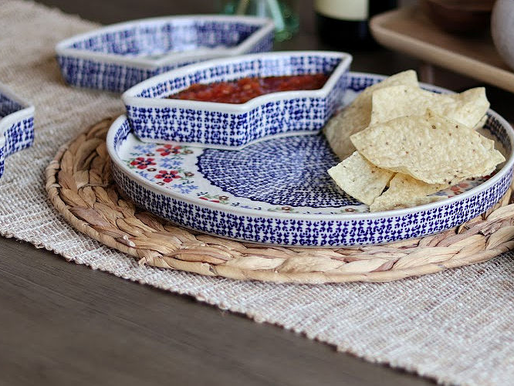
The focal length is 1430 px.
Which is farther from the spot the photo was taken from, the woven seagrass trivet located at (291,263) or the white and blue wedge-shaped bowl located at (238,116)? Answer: The white and blue wedge-shaped bowl is more distant.
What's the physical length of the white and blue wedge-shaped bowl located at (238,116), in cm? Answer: 16.4 cm, roughly.
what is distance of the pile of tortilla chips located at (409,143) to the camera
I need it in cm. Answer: 94.5 cm or so.
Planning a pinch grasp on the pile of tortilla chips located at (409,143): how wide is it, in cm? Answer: roughly 10.2 cm
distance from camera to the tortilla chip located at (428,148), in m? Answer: Estimated at 0.941 m.
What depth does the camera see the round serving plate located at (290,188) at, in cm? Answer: About 97.8 cm.
